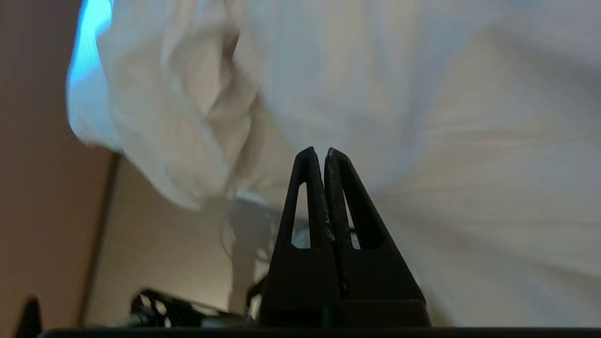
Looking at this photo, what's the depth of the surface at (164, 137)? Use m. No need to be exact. 0.33 m
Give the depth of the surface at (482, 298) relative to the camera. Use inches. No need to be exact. 12 in
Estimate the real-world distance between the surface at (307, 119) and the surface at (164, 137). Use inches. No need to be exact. 6 in
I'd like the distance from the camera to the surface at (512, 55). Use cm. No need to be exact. 27 cm
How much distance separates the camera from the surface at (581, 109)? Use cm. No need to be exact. 25 cm
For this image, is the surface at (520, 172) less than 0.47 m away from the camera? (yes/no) yes
